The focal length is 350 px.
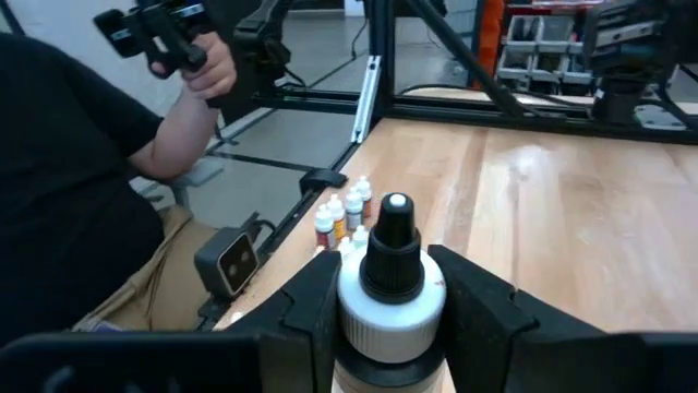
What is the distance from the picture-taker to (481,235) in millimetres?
366

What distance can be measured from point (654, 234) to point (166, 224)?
0.803 m

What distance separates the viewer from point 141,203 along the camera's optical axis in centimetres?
69.9

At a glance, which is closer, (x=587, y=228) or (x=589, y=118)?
(x=587, y=228)

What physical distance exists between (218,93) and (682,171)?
2.183 ft

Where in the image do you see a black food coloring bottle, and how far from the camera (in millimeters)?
(389,286), 80 millimeters

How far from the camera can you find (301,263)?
34.8 cm

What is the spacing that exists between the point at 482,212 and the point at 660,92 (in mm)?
331

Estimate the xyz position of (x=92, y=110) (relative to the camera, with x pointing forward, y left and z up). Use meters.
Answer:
(0.687, 0.507, 0.171)

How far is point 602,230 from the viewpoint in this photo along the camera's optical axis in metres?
0.360

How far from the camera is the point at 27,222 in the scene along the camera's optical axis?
0.513 meters

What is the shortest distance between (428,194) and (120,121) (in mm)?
652

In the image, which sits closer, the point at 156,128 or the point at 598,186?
the point at 598,186

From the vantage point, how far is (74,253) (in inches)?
21.36

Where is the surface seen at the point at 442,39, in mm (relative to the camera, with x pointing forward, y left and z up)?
(537, -140, 241)

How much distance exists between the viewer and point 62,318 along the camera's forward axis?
524 mm

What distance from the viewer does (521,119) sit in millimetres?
558

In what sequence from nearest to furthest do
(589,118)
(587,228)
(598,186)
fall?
(587,228) → (598,186) → (589,118)
